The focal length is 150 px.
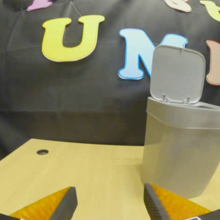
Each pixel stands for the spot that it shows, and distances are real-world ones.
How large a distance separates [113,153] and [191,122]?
1.693 feet

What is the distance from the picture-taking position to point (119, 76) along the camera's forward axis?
2.486 feet

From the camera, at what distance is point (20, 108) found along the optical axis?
2.643 ft

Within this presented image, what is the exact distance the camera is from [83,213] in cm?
28.6

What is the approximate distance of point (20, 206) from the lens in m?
0.266

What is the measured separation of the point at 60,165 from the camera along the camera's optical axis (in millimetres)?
548

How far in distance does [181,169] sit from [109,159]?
0.405 metres

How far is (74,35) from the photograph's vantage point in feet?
2.385

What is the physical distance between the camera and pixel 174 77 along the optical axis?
526 millimetres

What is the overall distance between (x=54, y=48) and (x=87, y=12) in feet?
1.047

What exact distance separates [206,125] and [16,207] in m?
0.542

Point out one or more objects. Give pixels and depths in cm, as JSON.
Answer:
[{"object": "tabletop", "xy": [90, 175], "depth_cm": 49.3}]

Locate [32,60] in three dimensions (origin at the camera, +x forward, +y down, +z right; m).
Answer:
(0.749, -0.345, -0.455)

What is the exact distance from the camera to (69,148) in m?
0.754

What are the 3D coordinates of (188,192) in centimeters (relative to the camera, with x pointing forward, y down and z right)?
(32.6, 27.0, 23.6)

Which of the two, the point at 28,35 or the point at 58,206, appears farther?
the point at 28,35

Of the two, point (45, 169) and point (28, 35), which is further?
point (28, 35)

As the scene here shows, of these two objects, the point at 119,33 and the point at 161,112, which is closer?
the point at 161,112
